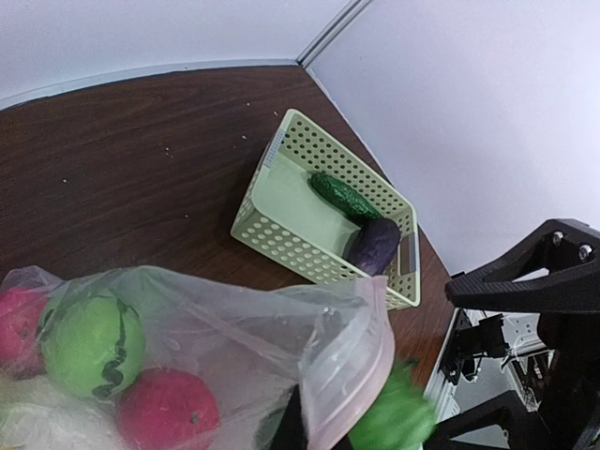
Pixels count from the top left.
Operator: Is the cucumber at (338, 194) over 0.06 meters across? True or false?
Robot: false
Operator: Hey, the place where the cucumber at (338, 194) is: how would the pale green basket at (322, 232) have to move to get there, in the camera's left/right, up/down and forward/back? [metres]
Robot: 0.029 meters to the right, 0.062 meters up, 0.018 meters forward
